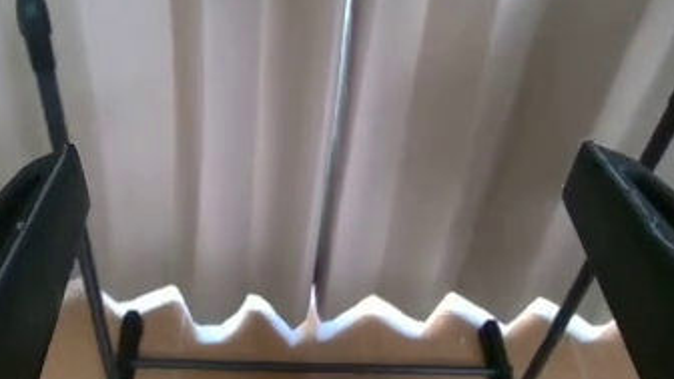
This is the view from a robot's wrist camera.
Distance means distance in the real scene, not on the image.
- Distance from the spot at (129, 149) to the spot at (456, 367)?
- 78 cm.
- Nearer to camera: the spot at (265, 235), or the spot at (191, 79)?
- The spot at (191, 79).
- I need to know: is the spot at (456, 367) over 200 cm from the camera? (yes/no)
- No.
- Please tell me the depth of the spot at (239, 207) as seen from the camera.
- 119 cm.
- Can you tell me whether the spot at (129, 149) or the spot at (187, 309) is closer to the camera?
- The spot at (129, 149).
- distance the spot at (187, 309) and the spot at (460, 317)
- 59 cm.
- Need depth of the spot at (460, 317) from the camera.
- 147 cm.
